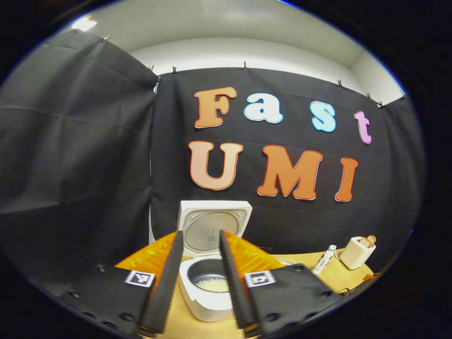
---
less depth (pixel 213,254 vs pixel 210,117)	Pixel 213,254.
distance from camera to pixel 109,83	52 centimeters.
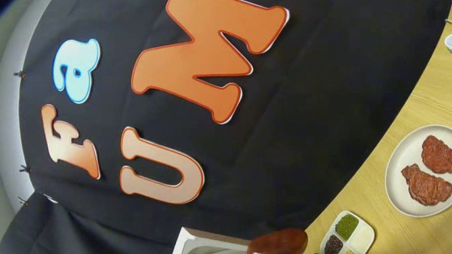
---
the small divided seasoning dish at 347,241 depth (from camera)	41 centimeters.
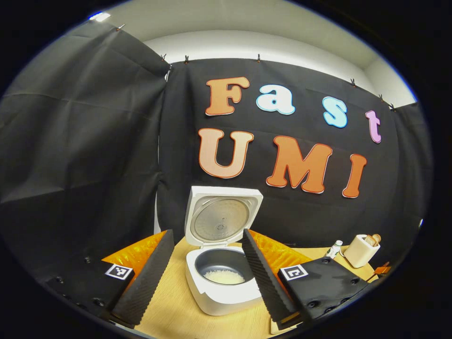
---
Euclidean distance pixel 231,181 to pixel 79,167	78 centimeters.
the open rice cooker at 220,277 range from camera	42 centimeters.
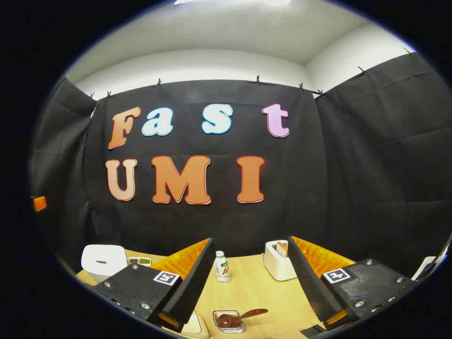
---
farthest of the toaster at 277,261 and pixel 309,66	Pixel 309,66.
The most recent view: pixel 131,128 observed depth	90 centimeters.
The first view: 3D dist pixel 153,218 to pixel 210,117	89 centimeters.
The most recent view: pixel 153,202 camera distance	86 centimeters.
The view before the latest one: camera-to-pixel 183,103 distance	92 centimeters.
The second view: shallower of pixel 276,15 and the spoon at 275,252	The spoon at 275,252.
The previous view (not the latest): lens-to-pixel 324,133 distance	75 centimeters.
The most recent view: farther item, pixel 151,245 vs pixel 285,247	Pixel 151,245.
